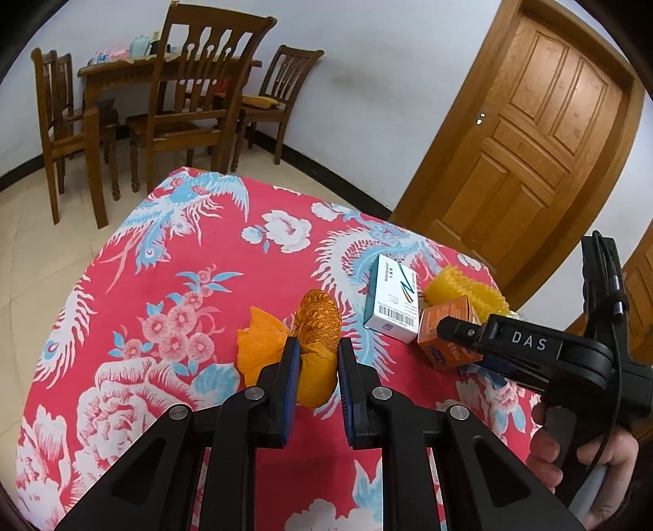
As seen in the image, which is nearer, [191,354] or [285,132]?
[191,354]

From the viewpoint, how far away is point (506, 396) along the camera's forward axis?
214 mm

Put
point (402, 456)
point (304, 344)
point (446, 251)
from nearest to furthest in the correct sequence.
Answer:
point (402, 456) → point (304, 344) → point (446, 251)

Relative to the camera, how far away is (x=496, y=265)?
1.333 metres

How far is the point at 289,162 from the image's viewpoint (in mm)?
1765

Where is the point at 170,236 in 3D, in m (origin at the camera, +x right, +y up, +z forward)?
(-0.146, 0.042, 0.211)

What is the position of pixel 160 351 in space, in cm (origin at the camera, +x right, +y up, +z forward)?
(-10.9, -4.9, 14.2)

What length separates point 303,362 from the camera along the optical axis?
108mm

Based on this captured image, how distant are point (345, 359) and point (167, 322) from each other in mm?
136

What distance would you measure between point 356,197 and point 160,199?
146.8 centimetres

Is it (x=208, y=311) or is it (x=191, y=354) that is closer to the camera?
(x=191, y=354)

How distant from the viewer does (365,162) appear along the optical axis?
143.3 centimetres

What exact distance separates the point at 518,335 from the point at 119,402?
23.4 cm

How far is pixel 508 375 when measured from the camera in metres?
0.167

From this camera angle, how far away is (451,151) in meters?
1.179

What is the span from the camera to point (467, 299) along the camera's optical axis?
19.5 cm

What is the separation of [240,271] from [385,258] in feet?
0.498
